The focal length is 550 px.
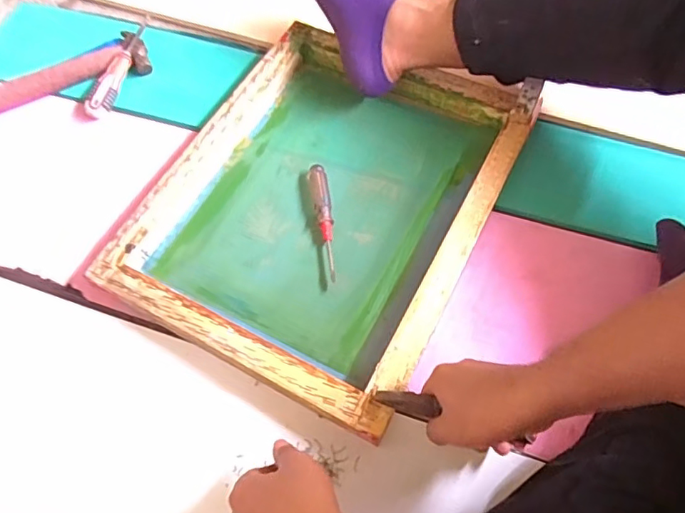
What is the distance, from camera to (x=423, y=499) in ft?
1.699

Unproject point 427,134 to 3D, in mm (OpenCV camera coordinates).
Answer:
(114, -163, 729)

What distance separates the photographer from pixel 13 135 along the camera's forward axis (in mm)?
737

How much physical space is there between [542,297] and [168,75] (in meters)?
0.589

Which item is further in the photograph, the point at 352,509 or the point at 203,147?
the point at 203,147

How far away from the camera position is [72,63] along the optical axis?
2.513 feet

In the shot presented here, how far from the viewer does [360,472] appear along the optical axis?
0.535 meters

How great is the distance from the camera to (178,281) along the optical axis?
2.076ft

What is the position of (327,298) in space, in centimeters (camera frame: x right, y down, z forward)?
(-1.7, 4.8, 61.9)

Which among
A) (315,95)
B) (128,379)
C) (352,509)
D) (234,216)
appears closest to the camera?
(352,509)

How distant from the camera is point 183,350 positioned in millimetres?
601

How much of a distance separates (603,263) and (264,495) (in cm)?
43.8

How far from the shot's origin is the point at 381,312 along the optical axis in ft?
2.013

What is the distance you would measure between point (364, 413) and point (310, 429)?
0.068 metres

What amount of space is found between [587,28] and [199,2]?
24.40 inches

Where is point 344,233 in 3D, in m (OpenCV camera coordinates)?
(0.002, -0.028, 0.657)

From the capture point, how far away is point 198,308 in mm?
584

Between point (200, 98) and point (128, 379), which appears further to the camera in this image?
point (200, 98)

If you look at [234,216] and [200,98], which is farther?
[200,98]

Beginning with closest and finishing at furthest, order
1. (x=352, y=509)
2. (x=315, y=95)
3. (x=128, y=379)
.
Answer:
(x=352, y=509), (x=128, y=379), (x=315, y=95)

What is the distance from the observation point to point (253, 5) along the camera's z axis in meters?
0.877

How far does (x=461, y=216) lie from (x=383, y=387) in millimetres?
218

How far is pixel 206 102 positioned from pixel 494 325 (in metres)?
0.490
